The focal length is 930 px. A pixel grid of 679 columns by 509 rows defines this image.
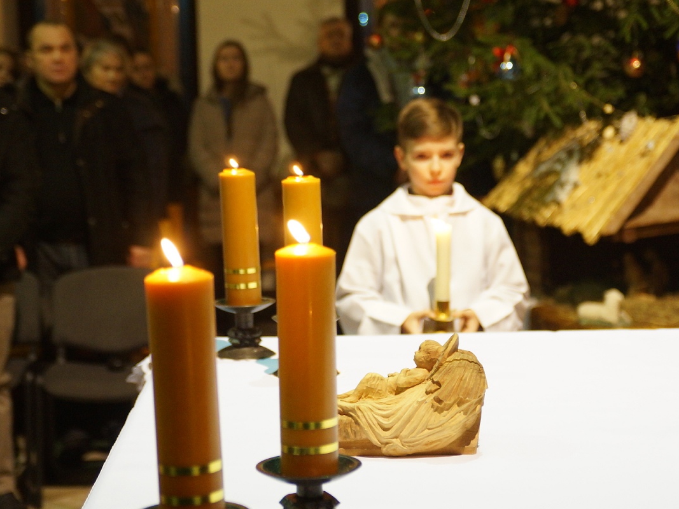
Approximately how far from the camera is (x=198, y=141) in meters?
6.11

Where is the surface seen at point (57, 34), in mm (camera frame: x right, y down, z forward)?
(-1357, -1062, 4488)

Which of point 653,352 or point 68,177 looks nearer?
point 653,352

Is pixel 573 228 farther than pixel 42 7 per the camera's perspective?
No

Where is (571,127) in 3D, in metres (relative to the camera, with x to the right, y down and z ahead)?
(1.07, -0.59, 4.28)

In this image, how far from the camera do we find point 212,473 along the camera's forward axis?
1.00m

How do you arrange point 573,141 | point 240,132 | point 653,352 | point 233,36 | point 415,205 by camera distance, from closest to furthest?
1. point 653,352
2. point 415,205
3. point 573,141
4. point 240,132
5. point 233,36

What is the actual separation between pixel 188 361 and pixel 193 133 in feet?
17.4

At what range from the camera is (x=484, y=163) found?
4999 mm

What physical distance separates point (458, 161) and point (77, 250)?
212cm

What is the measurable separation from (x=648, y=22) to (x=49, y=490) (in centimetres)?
342

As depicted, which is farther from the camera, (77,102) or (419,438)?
(77,102)

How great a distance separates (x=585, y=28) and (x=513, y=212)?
36.6 inches

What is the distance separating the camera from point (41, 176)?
4.25 metres

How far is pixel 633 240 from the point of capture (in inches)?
163

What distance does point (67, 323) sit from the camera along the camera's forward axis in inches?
171

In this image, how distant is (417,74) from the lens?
459 cm

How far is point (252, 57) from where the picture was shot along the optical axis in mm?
7391

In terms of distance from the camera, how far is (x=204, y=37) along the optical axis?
7493mm

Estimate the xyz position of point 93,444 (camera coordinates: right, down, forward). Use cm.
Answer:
(-122, 94, 464)

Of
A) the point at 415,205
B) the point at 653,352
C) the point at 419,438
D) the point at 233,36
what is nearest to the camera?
the point at 419,438

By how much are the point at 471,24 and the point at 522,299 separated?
1.90 m

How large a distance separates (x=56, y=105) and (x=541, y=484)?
380cm
